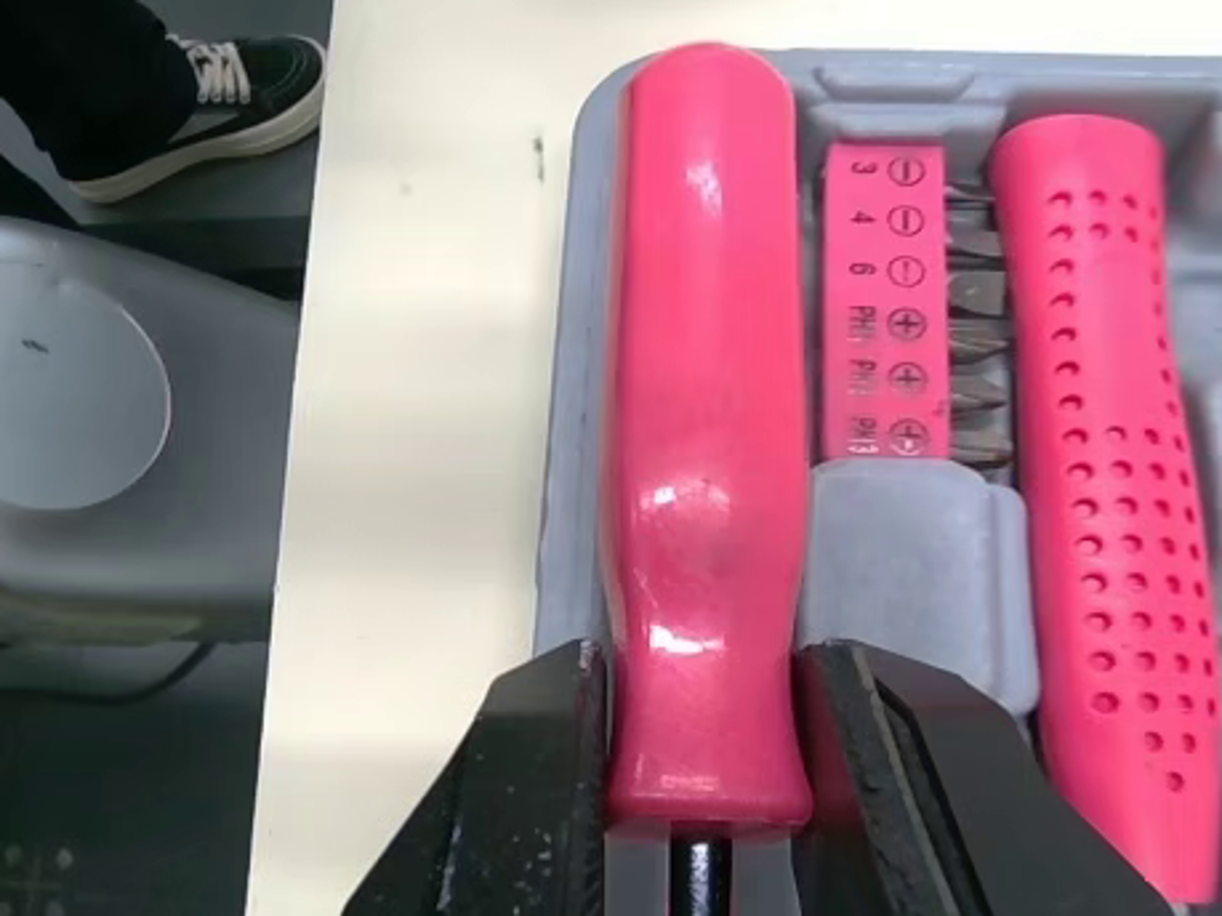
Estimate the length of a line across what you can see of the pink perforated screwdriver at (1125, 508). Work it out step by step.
Physical size ≈ 2.0 cm
Opposite edges: (1027, 518), (1200, 502)
Apparent size = √((1200 - 1027)² + (518 - 502)²) = 174 px
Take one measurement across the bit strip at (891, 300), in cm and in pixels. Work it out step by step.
Physical size ≈ 1.6 cm
Opposite edges: (823, 300), (946, 300)
Apparent size = 946 - 823 = 123 px
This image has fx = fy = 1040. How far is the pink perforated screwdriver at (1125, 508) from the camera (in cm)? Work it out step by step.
Distance = focal length · physical size / apparent size = 1040 · 2.0 / 174 = 12.0 cm
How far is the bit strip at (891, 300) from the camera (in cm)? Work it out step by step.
Distance = focal length · physical size / apparent size = 1040 · 1.6 / 123 = 13.5 cm
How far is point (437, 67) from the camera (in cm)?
16.5
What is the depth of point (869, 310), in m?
0.132
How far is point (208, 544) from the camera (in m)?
0.244
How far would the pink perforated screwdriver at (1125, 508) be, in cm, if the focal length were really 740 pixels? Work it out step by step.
Distance = focal length · physical size / apparent size = 740 · 2.0 / 174 = 8.5 cm
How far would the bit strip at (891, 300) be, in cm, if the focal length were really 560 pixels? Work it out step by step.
Distance = focal length · physical size / apparent size = 560 · 1.6 / 123 = 7.3 cm
